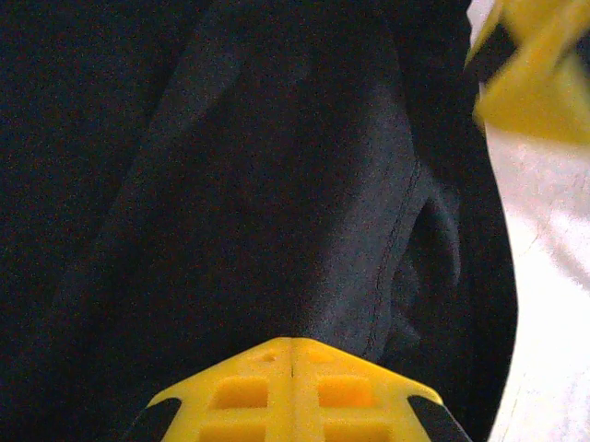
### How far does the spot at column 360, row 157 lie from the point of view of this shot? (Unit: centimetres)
It's 16.1 centimetres away.

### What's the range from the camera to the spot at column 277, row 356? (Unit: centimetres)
It's 7.9 centimetres away.

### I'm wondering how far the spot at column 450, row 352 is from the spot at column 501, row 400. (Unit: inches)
About 1.5 inches apart.

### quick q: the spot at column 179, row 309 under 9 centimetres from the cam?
no

